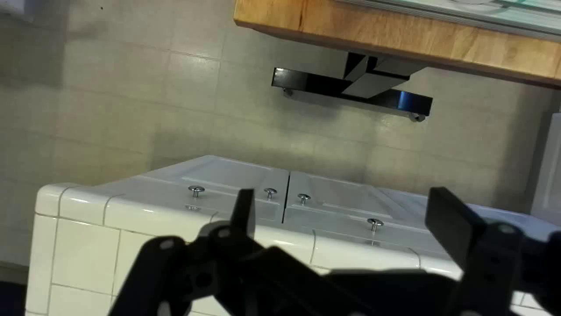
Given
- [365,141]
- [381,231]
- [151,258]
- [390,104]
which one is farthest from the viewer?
[365,141]

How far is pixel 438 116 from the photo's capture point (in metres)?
1.431

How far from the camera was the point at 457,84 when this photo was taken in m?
1.423

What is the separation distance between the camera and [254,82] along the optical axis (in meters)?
1.458

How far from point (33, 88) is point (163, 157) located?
0.700 m

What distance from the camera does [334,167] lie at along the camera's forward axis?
4.819ft

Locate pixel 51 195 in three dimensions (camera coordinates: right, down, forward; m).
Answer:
(-0.349, 0.053, 0.485)

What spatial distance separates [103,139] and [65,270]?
3.880 ft

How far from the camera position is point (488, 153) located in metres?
1.437

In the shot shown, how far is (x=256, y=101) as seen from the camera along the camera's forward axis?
146.2cm

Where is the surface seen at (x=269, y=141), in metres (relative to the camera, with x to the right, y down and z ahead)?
(-0.061, -0.088, 1.472)

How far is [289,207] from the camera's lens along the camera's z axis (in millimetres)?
660

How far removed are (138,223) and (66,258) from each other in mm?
128

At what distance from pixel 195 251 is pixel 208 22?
152.1 cm

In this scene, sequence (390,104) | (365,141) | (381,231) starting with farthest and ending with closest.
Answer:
(365,141) > (390,104) > (381,231)

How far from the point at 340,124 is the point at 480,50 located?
39.45 inches

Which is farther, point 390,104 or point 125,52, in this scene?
point 125,52

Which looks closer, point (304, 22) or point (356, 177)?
point (304, 22)

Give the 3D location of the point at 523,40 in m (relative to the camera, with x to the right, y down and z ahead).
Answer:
(0.331, -0.165, 0.442)

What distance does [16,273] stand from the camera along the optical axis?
1.612 metres

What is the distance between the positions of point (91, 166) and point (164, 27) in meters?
0.742

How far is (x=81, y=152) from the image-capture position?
1.535m

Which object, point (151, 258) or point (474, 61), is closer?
point (151, 258)
